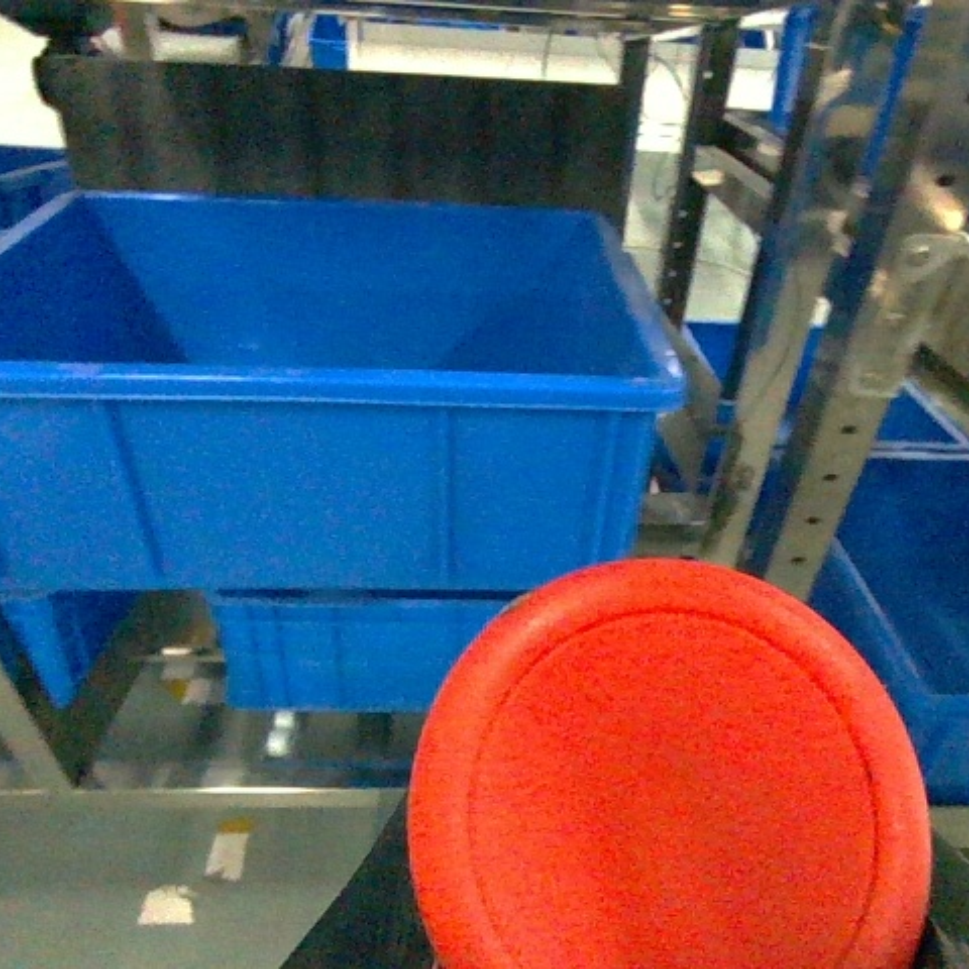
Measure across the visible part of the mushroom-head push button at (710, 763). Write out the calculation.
True span ≈ 4.1 cm
Edges: (414, 763), (917, 763)
Span in pixels = 917 - 414 = 503 px
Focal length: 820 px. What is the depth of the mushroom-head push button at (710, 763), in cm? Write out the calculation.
Depth = focal length · true span / span in pixels = 820 · 4.1 / 503 = 6.7 cm
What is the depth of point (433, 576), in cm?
51.3
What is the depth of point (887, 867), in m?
0.064
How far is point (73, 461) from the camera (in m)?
0.441
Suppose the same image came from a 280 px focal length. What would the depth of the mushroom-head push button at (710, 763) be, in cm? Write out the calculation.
Depth = focal length · true span / span in pixels = 280 · 4.1 / 503 = 2.3 cm
